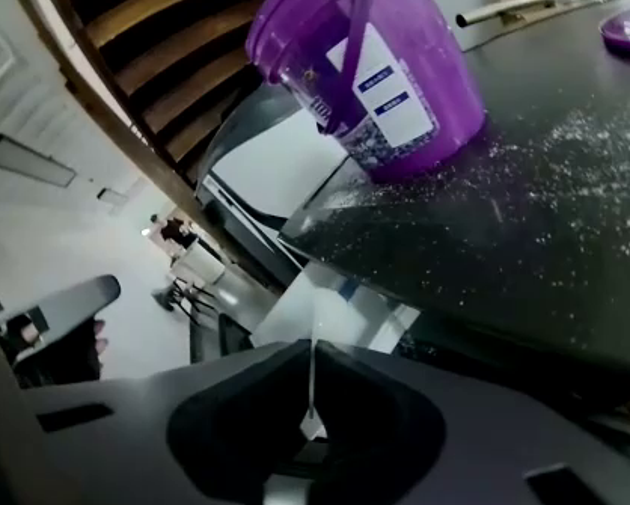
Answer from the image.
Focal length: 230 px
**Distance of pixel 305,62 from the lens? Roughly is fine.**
Roughly 123 mm.

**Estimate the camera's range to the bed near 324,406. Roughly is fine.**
I don't see any bed in this image.

